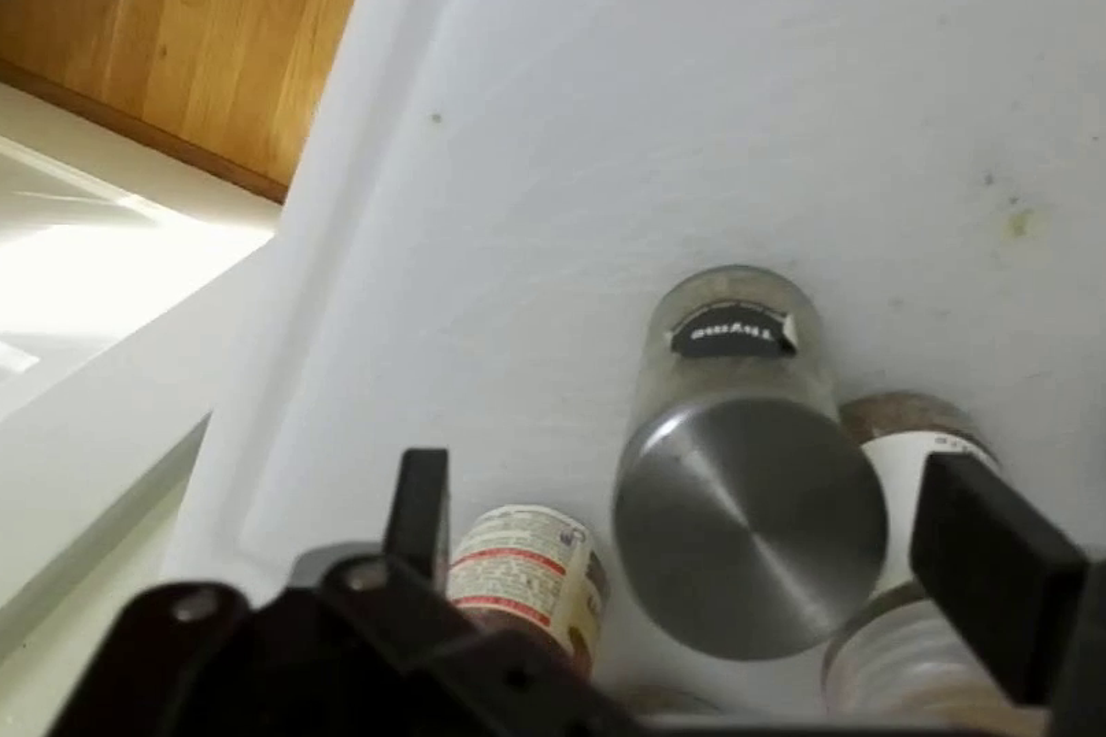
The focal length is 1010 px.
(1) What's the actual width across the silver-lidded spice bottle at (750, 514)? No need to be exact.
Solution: 4 cm
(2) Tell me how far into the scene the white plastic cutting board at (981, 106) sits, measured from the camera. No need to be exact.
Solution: 22 cm
